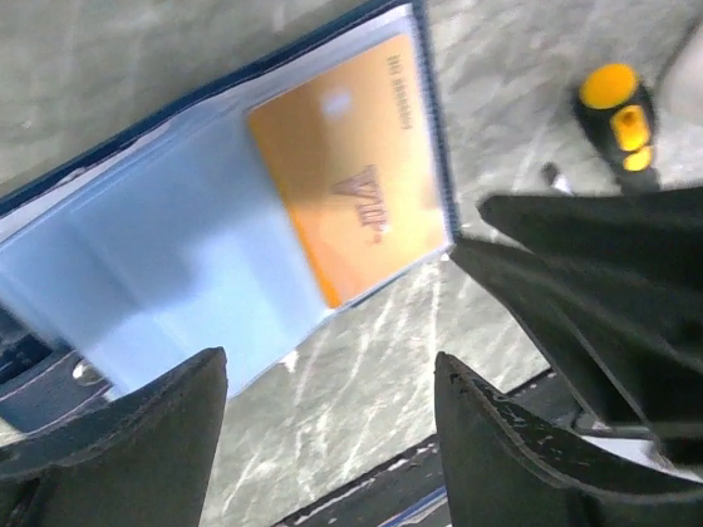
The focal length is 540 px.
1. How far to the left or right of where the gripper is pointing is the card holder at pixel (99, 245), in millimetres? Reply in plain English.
The TCP must translate sideways to align with the card holder at pixel (99, 245), by 61 mm to the left.
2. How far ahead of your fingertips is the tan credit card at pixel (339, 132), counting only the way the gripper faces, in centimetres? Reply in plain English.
To be level with the tan credit card at pixel (339, 132), the gripper must still advance 6.4 cm.
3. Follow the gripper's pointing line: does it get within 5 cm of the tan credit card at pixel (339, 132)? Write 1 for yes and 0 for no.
1
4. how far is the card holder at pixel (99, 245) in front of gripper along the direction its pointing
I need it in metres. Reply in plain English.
The card holder at pixel (99, 245) lies ahead of the gripper tips, along the gripper axis, by 0.020 m.
